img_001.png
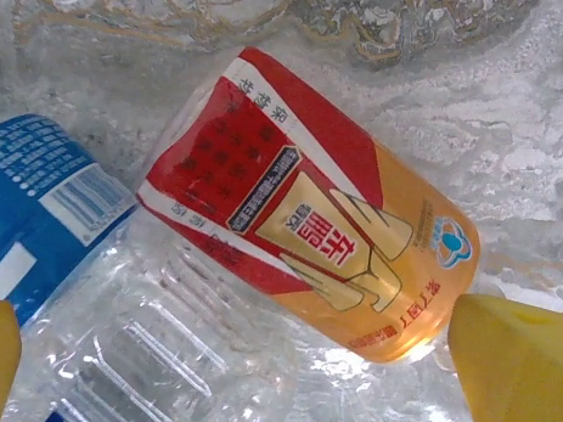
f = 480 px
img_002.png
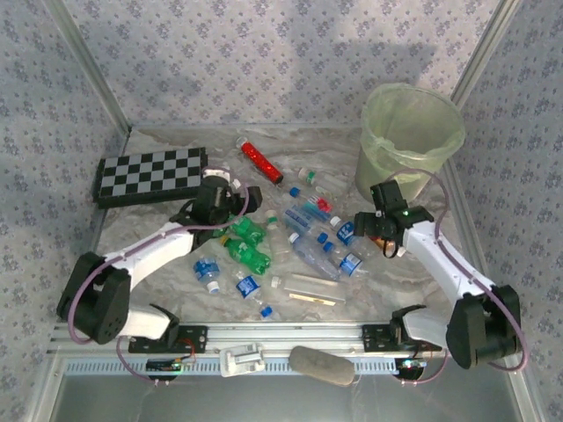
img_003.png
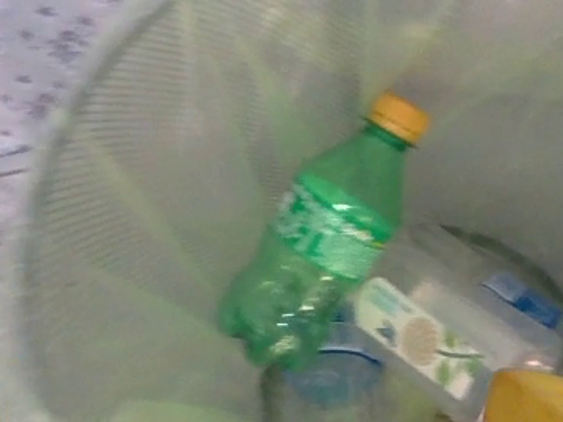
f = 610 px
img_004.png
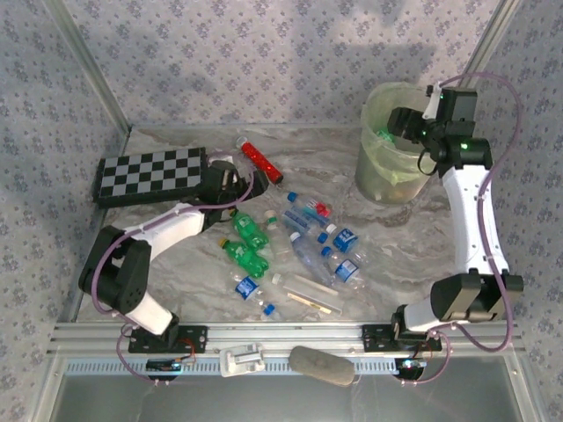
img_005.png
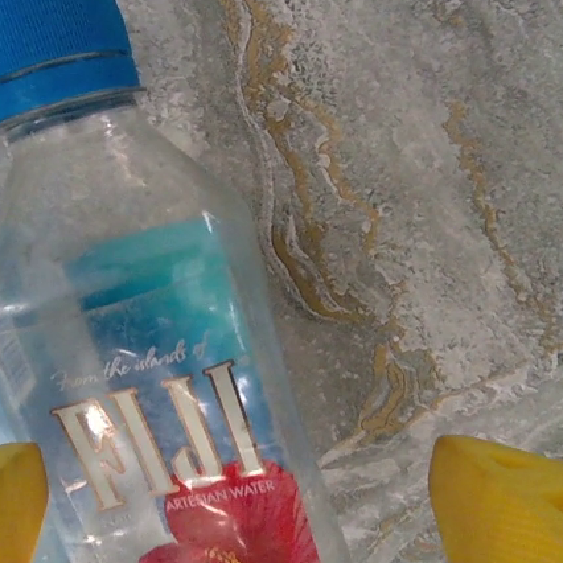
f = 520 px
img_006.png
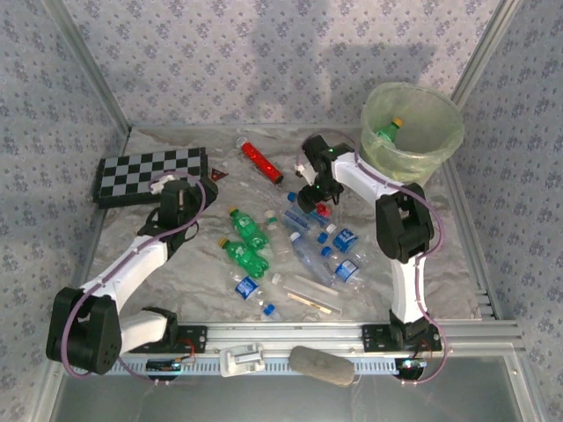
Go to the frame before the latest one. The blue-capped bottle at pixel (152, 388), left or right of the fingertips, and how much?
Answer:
1.5cm to the left
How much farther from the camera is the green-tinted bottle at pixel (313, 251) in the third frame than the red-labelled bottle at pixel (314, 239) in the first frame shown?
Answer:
19.2cm
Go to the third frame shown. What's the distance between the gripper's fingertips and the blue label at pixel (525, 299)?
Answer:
30.7cm
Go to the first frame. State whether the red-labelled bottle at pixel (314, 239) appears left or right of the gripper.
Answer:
Right
